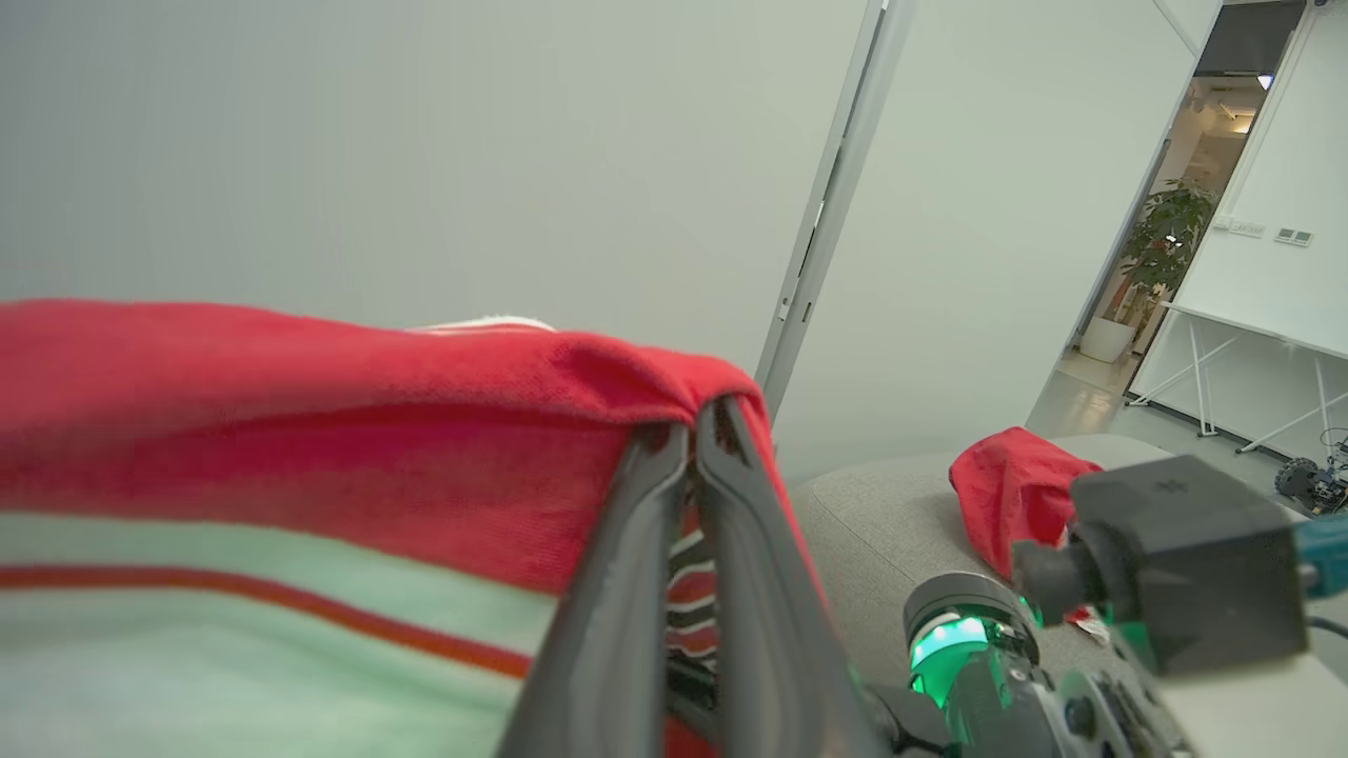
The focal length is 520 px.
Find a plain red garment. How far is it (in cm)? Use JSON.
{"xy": [1011, 506], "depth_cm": 47.4}
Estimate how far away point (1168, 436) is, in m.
2.971
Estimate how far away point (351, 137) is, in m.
0.461
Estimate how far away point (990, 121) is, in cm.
85.0
